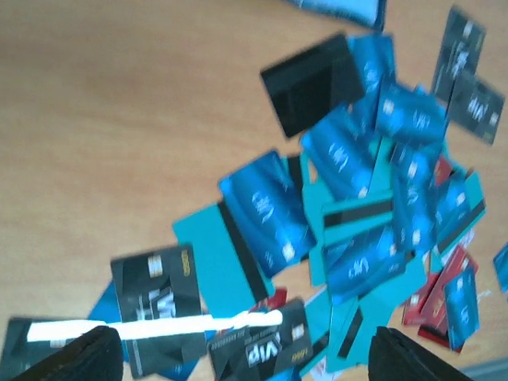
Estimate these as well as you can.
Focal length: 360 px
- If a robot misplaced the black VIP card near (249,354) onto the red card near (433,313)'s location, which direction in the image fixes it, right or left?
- left
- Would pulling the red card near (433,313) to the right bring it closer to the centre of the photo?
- no
